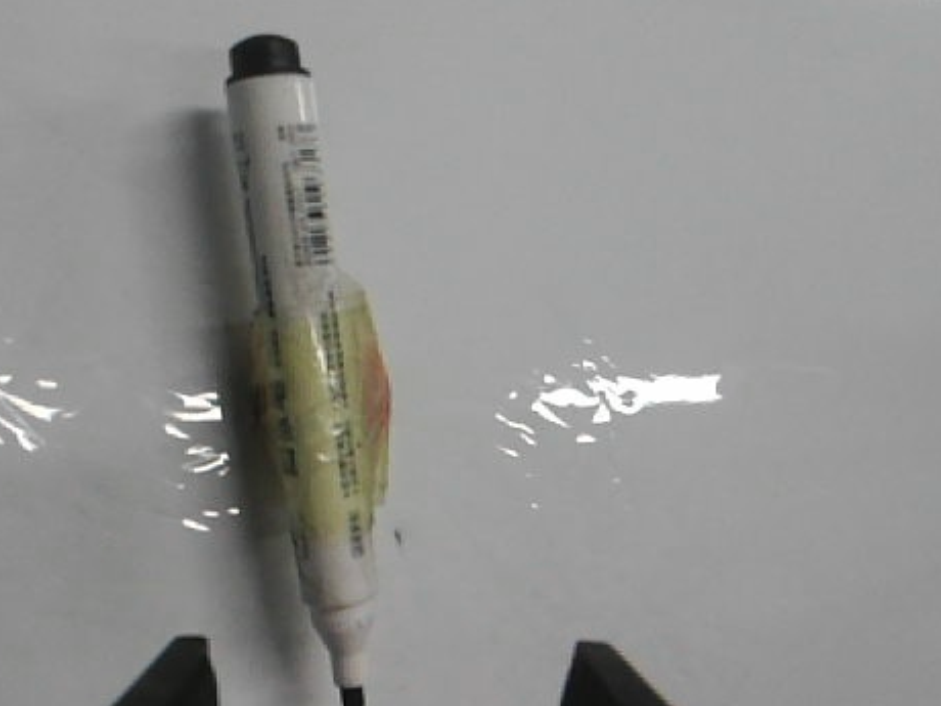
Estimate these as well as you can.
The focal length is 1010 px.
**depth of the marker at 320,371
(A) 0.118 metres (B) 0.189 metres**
(B) 0.189 metres

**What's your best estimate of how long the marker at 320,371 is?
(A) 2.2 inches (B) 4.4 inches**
(B) 4.4 inches

